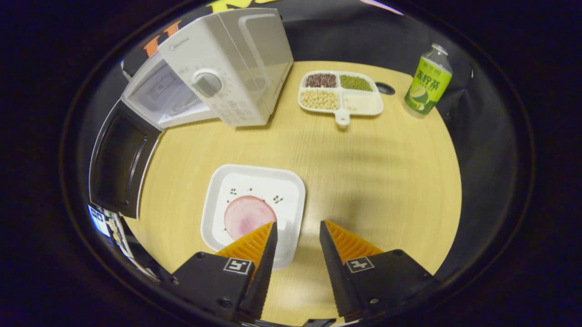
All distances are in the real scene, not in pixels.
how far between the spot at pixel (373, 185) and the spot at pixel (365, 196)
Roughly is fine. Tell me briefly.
Close to 3 centimetres.

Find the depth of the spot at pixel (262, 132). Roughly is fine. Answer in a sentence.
That's 29 centimetres.

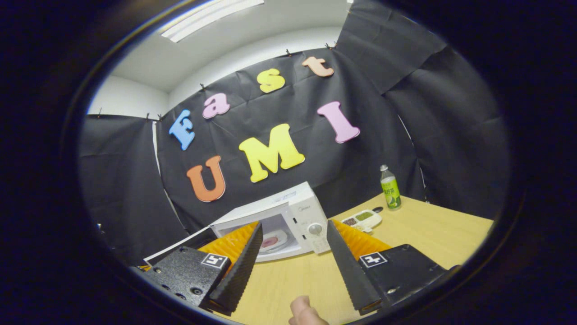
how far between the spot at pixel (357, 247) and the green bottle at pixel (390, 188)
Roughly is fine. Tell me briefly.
Close to 52 centimetres.

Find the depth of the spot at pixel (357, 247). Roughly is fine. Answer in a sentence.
That's 9 centimetres.

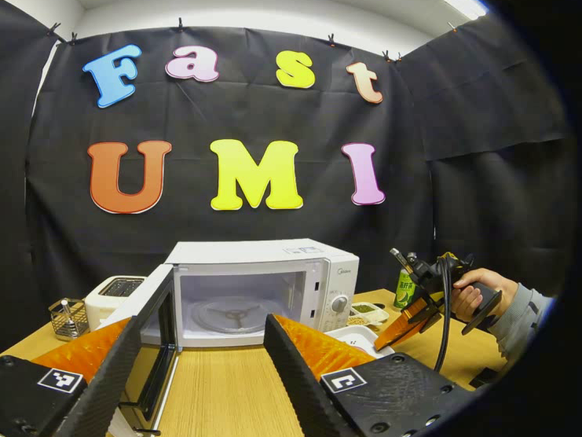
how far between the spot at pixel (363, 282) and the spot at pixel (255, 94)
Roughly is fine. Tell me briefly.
Close to 97 centimetres.

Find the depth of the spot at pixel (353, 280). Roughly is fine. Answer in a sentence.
That's 52 centimetres.

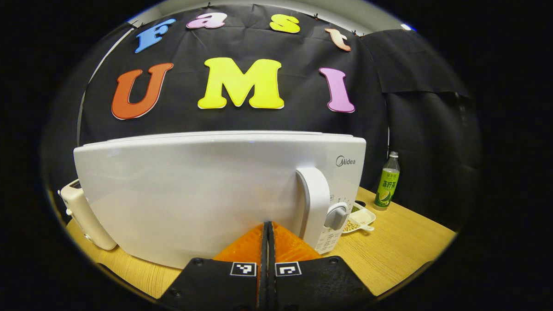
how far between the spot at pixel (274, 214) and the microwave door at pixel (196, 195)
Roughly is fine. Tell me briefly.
Close to 8 centimetres.

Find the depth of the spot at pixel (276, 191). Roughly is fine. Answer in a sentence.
That's 13 centimetres.

